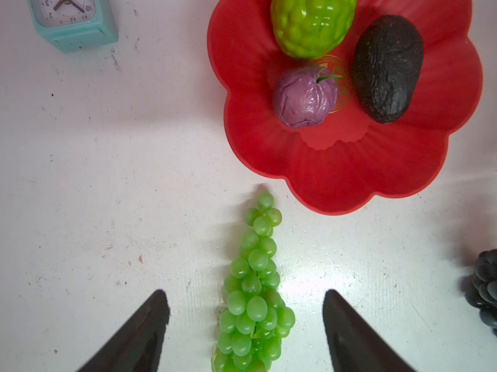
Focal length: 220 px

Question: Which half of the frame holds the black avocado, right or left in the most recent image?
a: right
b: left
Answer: a

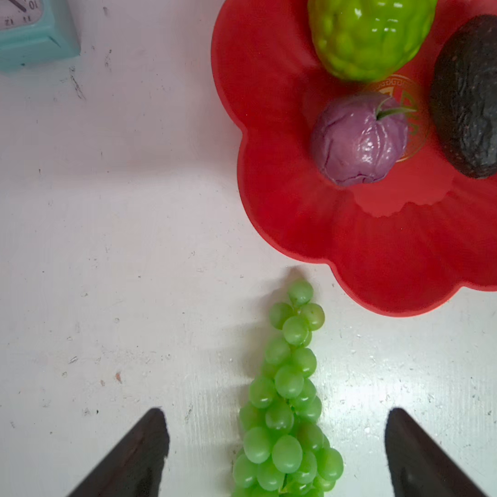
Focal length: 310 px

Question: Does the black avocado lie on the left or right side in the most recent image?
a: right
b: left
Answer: a

